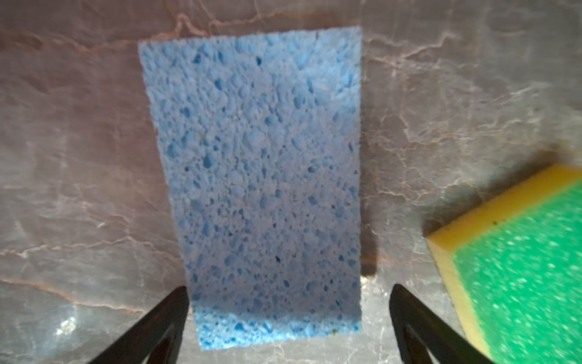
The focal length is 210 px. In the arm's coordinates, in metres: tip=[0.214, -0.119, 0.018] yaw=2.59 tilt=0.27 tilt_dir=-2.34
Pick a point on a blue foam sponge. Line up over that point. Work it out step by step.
Blue foam sponge: at (273, 162)
Where the gripper would land: (289, 296)
Error right in the image ≈ -0.006 m
Error up in the image ≈ 0.060 m
Image right, in the arm's axes = (cos(yaw), sin(yaw)) = (cos(2.59), sin(2.59)) = (-0.852, 0.524)
Image up, in the arm's axes = (-sin(yaw), cos(yaw)) = (-0.524, -0.852)
Move = error right × image right + error up × image up = -0.006 × (-0.852, 0.524) + 0.060 × (-0.524, -0.852) = (-0.026, -0.054) m
Target = tip + move = (0.214, -0.119) + (-0.026, -0.054) = (0.188, -0.173) m
Distance to move = √((-0.026)² + (-0.054)²) = 0.060 m
Lined up already (within 0.02 m)? 0.060 ≥ 0.02, so no
